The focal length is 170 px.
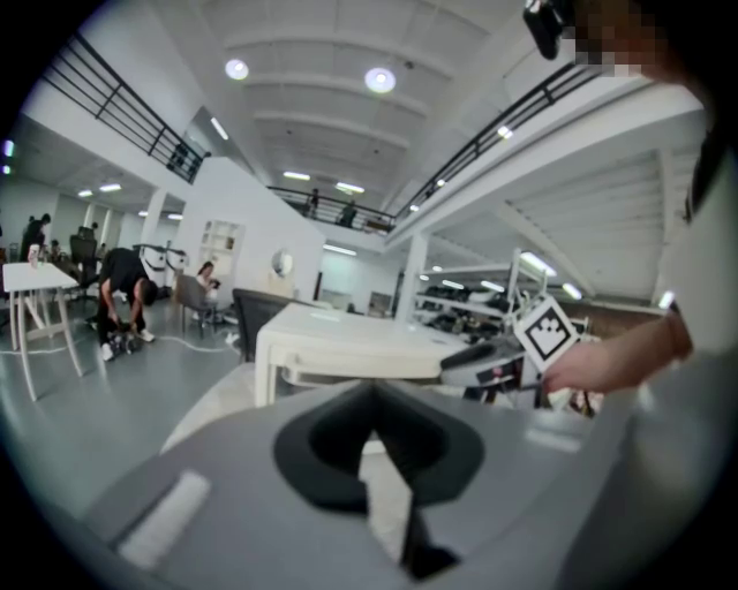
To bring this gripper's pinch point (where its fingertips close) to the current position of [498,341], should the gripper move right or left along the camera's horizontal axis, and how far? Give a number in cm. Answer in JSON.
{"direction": "right", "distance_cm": 20.2}

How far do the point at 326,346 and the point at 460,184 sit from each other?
246.2 cm

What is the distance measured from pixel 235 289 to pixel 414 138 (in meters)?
5.698

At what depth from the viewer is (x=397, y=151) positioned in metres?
4.547

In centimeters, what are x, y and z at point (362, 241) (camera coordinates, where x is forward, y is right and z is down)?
(490.1, -21.1, -157.8)

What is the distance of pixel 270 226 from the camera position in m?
3.280

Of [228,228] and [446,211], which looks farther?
[228,228]

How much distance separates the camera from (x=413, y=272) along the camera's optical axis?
3.084 m

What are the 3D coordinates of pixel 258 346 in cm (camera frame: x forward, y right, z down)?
(21.6, -15.7, 7.2)

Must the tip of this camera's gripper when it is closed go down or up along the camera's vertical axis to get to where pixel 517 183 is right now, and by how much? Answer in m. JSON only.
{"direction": "up", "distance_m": 1.080}

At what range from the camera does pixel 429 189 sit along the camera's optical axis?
11.312 ft

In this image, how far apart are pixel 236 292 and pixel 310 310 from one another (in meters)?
0.499

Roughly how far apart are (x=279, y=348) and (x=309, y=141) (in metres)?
7.029

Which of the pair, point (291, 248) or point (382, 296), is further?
point (382, 296)

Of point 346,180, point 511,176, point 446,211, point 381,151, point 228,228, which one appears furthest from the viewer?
point 346,180

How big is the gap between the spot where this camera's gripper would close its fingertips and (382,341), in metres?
0.190

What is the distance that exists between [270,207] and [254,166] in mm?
3715

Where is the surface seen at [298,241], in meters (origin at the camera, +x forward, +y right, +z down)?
(3.511, -1.553, -1.178)

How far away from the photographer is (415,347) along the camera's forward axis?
0.301 meters

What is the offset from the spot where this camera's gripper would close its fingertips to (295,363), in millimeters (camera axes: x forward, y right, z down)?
(114, -112, 42)

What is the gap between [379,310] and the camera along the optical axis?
5.859 m

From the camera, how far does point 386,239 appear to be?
491.9cm

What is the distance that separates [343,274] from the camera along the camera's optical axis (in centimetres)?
543.2

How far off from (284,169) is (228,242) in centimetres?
534.4

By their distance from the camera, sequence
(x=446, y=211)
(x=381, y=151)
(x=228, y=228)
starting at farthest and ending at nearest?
(x=381, y=151), (x=228, y=228), (x=446, y=211)

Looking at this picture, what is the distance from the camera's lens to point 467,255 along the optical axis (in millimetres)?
3738

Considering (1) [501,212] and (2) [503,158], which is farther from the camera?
(1) [501,212]
